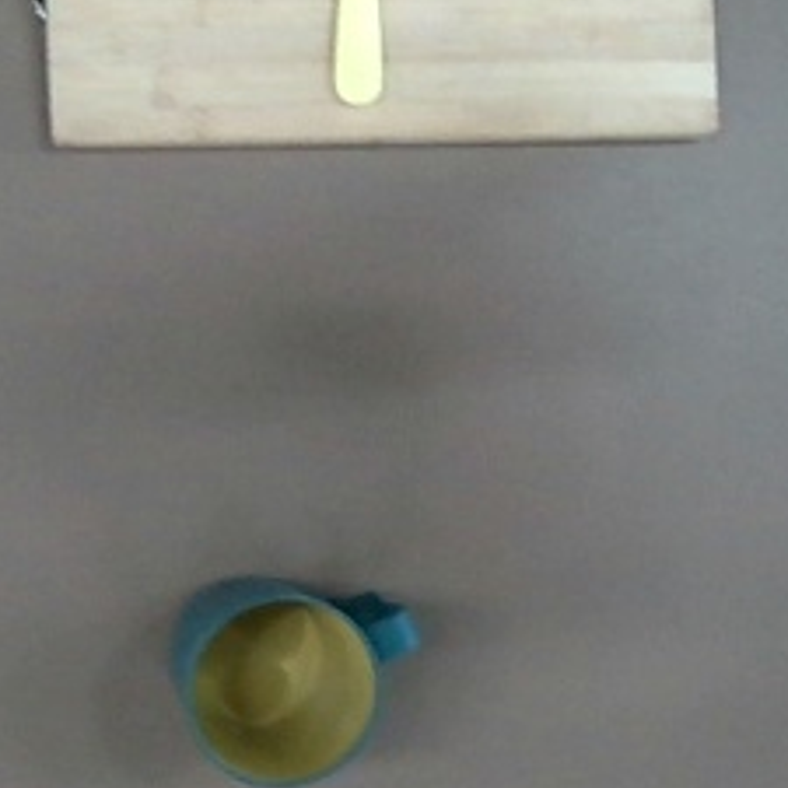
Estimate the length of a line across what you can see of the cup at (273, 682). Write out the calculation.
Real span ≈ 8.7 cm
Edge pixels: (173, 667), (377, 698)
Span in pixels = √((377 - 173)² + (698 - 667)²) = 206 px
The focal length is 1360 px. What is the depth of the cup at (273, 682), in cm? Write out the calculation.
Distance from the camera = focal length × real span / span in pixels = 1360 × 8.7 / 206 = 57.4 cm
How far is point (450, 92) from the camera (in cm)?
65.3
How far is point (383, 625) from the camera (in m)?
0.585
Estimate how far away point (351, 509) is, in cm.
66.5
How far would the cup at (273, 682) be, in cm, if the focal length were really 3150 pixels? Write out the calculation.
Distance from the camera = focal length × real span / span in pixels = 3150 × 8.7 / 206 = 133.0 cm
